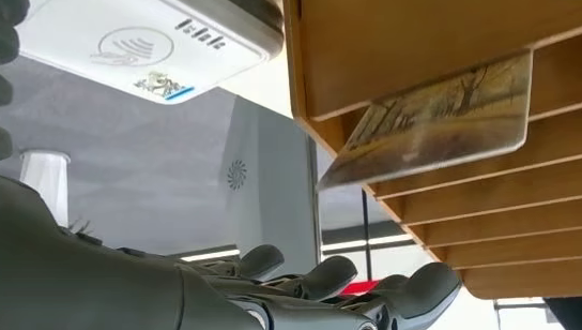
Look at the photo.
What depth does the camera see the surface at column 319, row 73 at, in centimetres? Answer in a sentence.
The depth of the surface at column 319, row 73 is 18 cm.
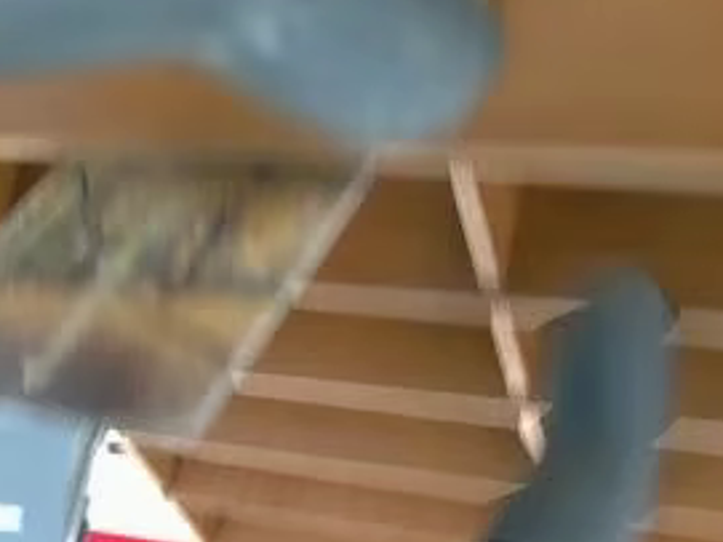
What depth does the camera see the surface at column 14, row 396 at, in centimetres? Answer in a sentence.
The depth of the surface at column 14, row 396 is 15 cm.
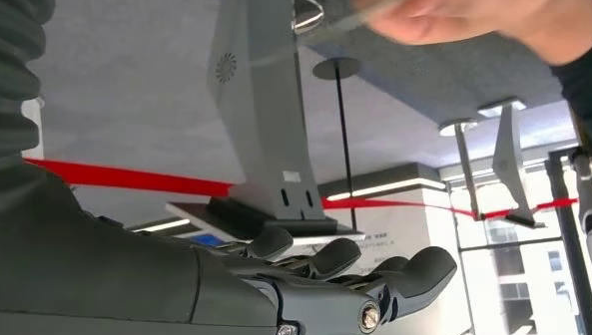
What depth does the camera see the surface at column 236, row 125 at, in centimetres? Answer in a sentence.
The depth of the surface at column 236, row 125 is 133 cm.
